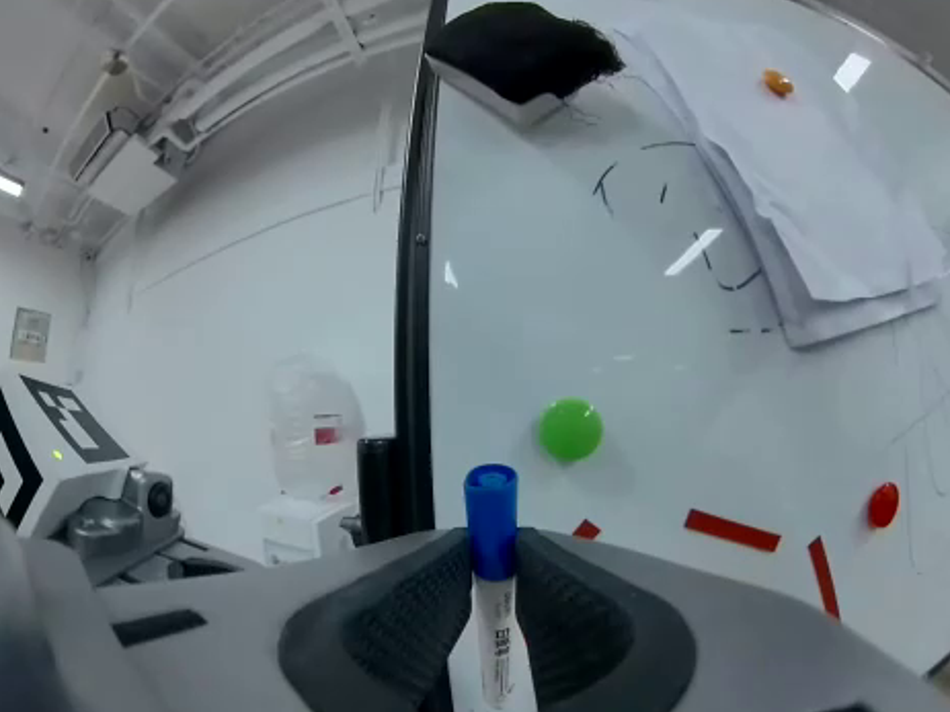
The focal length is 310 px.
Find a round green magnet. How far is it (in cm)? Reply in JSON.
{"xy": [573, 429], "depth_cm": 13.9}
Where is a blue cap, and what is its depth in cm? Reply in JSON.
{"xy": [491, 522], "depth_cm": 9.9}
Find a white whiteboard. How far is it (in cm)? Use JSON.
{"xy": [696, 366], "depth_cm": 14.2}
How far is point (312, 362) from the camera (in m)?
1.053
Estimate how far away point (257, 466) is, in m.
1.227
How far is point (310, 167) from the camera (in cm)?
138.8
